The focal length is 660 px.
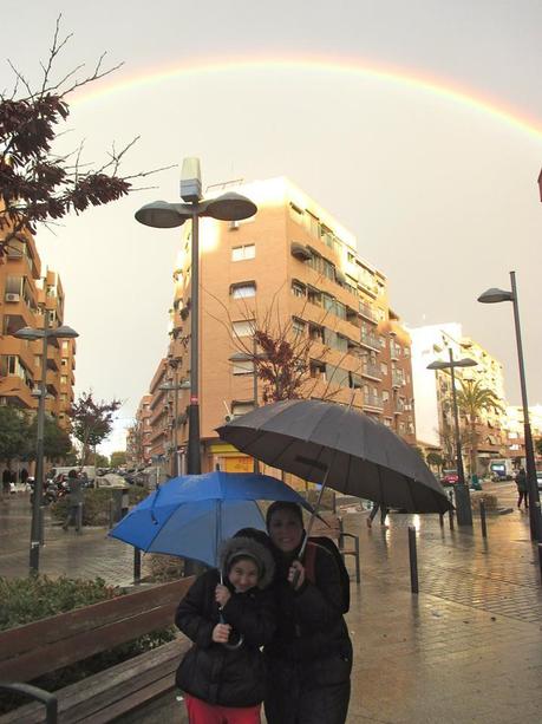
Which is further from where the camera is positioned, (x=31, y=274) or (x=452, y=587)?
(x=31, y=274)

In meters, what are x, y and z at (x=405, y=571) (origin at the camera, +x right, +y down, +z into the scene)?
(2.29, 3.56, 11.30)

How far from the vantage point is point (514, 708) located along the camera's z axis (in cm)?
477

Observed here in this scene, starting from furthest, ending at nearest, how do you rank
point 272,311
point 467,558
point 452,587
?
point 272,311
point 467,558
point 452,587

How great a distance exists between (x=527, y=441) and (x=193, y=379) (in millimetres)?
10093

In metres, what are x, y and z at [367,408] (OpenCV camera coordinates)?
(9.03, 4.29, 61.91)

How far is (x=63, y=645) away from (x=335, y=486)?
1851 mm

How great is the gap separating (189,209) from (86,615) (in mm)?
5982

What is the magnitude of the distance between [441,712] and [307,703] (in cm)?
220

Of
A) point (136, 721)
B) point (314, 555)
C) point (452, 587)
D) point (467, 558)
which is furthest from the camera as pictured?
point (467, 558)

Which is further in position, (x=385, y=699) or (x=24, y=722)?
(x=385, y=699)

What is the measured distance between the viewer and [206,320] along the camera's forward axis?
50031 mm

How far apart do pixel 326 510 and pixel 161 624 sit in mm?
22357

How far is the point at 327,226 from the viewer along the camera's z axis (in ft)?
188

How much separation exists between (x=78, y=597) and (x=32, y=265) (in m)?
54.3

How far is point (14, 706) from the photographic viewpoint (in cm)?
385

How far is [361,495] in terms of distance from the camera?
384cm

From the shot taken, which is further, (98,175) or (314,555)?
(98,175)

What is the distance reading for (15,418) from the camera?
37.4m

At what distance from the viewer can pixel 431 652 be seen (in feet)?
20.3

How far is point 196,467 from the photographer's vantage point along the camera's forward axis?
24.4ft

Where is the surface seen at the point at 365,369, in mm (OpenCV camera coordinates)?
(9204, 690, 64688)

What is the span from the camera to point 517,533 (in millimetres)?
17062
